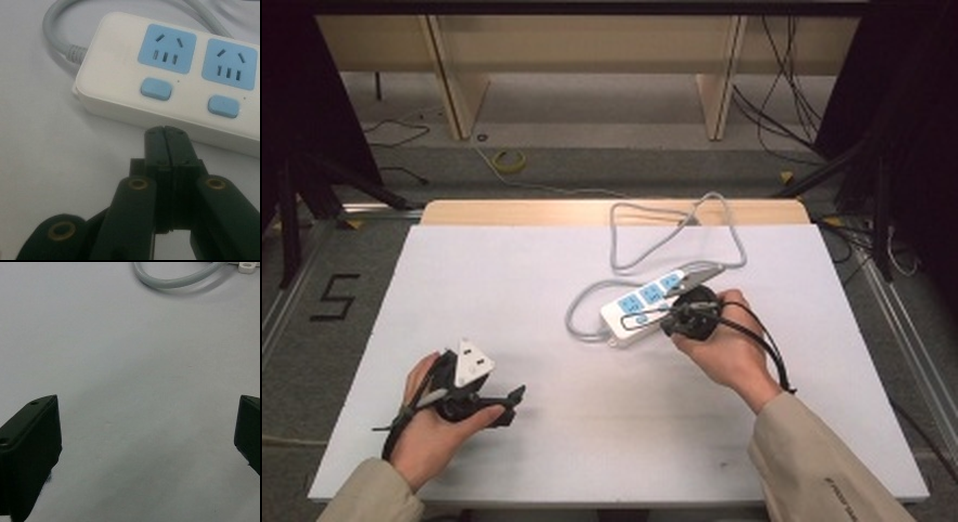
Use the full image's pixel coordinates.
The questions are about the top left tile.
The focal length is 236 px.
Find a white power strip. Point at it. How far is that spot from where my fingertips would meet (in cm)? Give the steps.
Where the fingertips would meet: pixel (161, 143), depth ≈ 11.2 cm
White power strip: pixel (217, 81), depth ≈ 14.9 cm
Ahead = object depth - fingertip depth = 14.9 - 11.2 = 3.7 cm
Right of the fingertips ≈ 3.9 cm
Down from the fingertips ≈ -3.7 cm
Straight-line distance = √(ahead² + right² + down²) = √(3.7² + 3.9² + (-3.7)²) = 6.5 cm
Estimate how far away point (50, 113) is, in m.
0.168
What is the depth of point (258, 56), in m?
0.158
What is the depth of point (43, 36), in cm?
19.1
